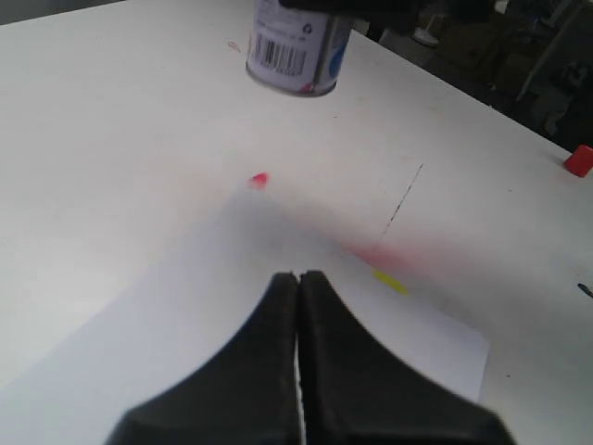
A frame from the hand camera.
<question>Distance of the can at (296, 47) relative to pixel (380, 108)?</question>
<answer>40.0 cm.</answer>
<question>Tell me the distance between the camera and the can at (296, 47).</question>
<answer>24.2 cm.</answer>
<question>Which has the larger distance to the camera, pixel (562, 202) or pixel (438, 267)?</question>
<answer>Pixel (562, 202).</answer>
<question>depth of pixel (380, 108)</question>
<answer>62.2 cm.</answer>
<question>How far does the camera sit from pixel (43, 202)?</question>
<answer>32.3 cm.</answer>
<question>How far is pixel (518, 97) from where the picture was taken?</question>
<answer>329.4 cm.</answer>
<question>How far from pixel (84, 250) is pixel (43, 202)?</question>
<answer>5.1 cm.</answer>
<question>What's the z-distance of pixel (84, 250) from the camera?</question>
<answer>30.7 cm.</answer>
